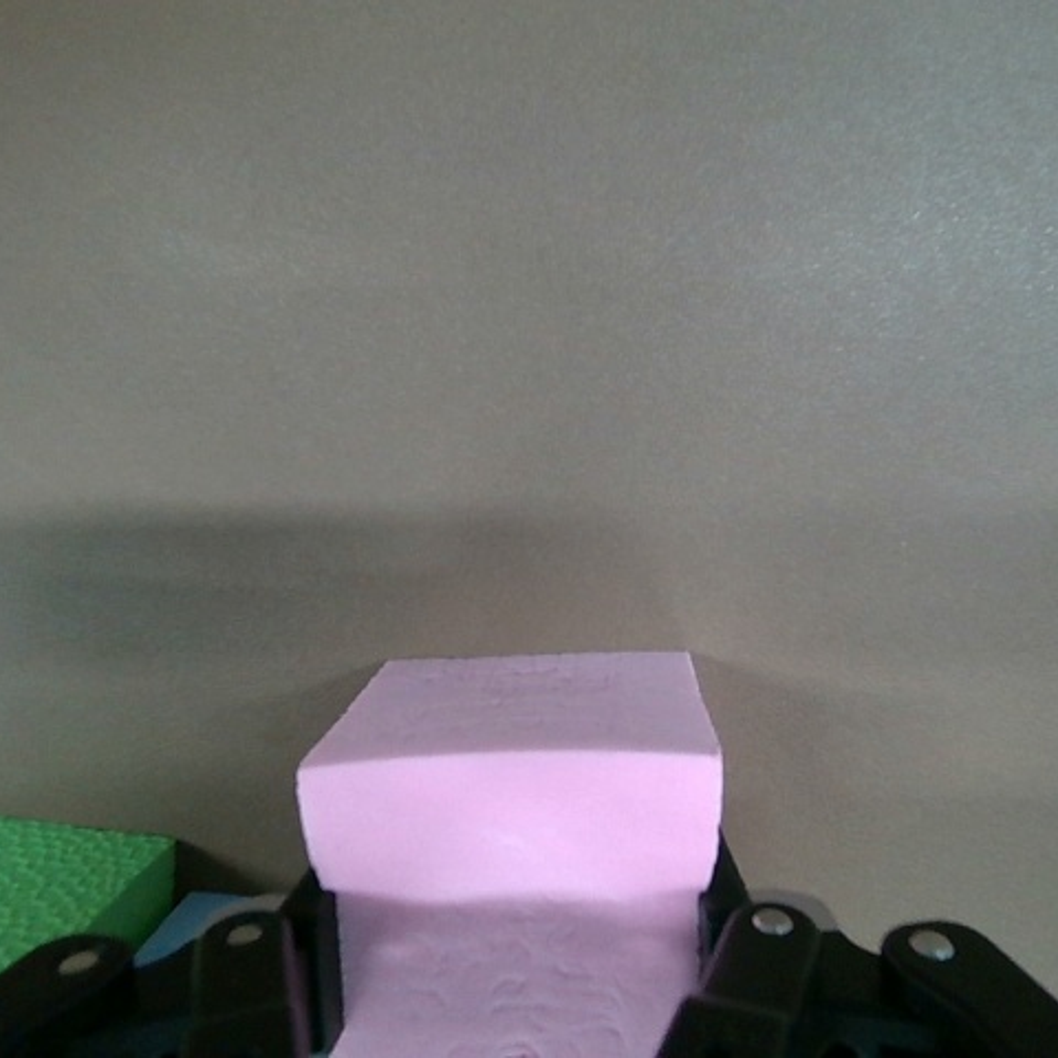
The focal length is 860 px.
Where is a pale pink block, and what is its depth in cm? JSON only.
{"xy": [560, 776], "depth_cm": 12.2}
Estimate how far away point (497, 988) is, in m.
0.124
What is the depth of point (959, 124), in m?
0.159
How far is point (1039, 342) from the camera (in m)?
0.163
